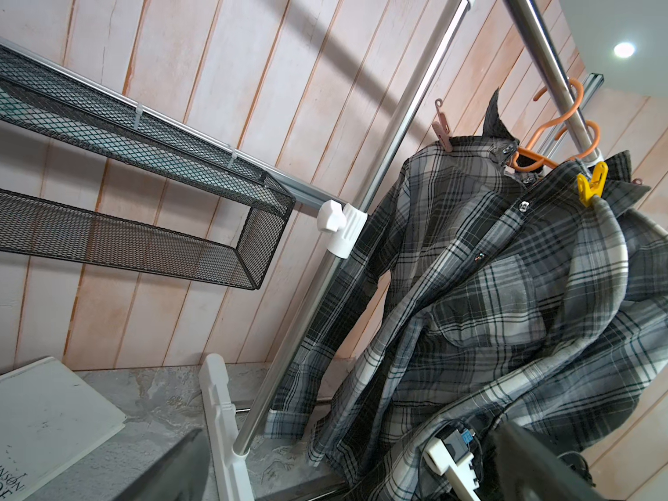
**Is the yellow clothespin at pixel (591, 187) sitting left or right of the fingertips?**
Right

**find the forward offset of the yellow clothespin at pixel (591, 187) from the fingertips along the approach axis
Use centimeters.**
27.7cm

